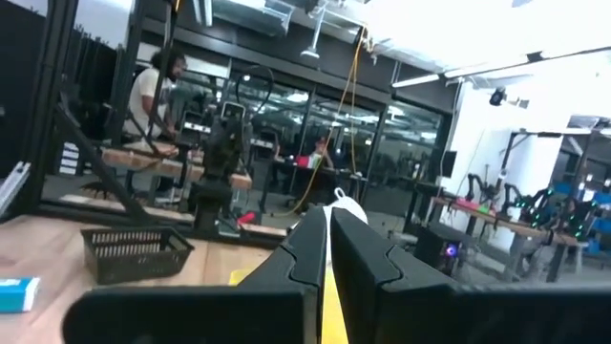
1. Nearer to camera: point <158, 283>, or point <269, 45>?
point <158, 283>
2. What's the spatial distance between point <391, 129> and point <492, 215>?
6.8 feet
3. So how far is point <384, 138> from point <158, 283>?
15.0 feet
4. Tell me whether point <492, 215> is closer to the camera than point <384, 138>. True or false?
true
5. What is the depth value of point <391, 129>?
15.7 feet
